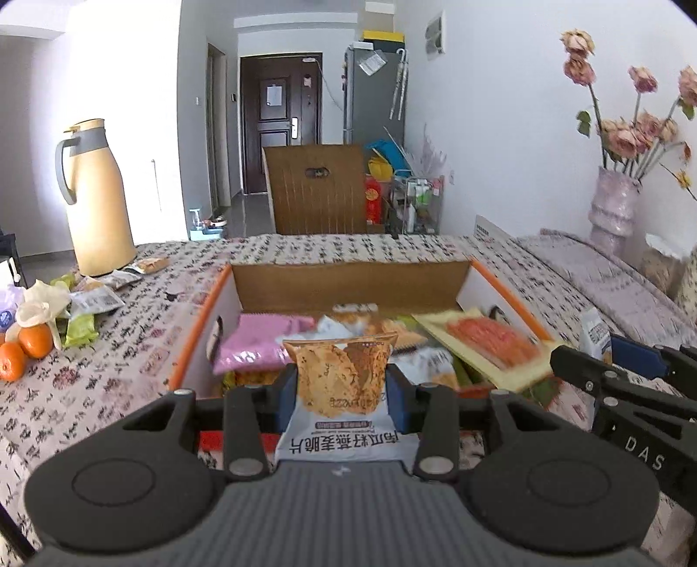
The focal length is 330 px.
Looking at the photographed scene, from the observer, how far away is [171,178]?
2370mm

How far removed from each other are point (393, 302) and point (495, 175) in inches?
49.28

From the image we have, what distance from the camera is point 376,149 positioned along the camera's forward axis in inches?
103.29

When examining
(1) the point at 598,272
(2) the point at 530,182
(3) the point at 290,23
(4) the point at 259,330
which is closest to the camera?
(4) the point at 259,330

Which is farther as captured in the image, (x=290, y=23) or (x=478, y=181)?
(x=290, y=23)

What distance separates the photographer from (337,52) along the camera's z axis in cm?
366.9

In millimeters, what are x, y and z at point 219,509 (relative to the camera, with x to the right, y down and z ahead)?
(-22, 38, 45)

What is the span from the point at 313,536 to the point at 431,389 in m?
0.066

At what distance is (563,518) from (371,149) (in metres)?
3.008

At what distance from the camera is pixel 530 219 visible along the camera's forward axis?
111.5 cm

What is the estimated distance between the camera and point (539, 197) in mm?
1042

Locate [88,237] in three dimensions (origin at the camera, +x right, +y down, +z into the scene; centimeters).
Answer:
(-49.2, -10.4, 48.2)

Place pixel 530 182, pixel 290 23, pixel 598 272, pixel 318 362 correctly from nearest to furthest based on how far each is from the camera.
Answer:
1. pixel 318 362
2. pixel 598 272
3. pixel 530 182
4. pixel 290 23

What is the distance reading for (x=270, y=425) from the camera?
9.2 centimetres

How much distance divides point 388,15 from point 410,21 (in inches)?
30.39

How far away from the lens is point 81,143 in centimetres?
41.4

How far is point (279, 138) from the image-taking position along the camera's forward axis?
4273 millimetres

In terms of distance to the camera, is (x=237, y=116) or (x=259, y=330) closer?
(x=259, y=330)

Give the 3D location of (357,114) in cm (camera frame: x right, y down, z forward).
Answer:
(13.8, -164.3, 270.5)

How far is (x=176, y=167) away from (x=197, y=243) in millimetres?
2192

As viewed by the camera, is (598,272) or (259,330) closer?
(259,330)

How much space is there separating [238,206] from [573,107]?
370.7cm

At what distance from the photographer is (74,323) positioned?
0.339 metres
